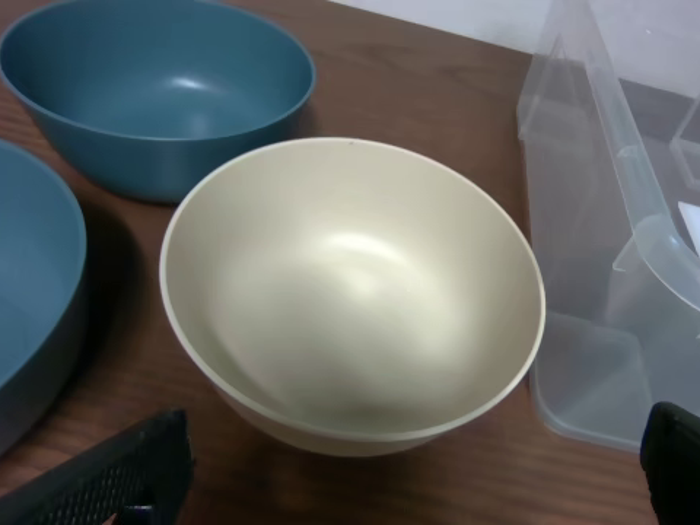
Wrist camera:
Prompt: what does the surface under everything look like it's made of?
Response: dark brown wood

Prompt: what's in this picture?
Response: a cream bowl and two blue bowls sit on a brown wood-look surface beside a clear container, with dark gripper fingers at the bottom edges.

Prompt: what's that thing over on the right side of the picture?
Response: it's a clear plastic container.

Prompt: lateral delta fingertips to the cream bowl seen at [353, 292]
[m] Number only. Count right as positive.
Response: -0.030

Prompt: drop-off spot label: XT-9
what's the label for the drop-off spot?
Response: the drop-off spot is labeled XT-9.

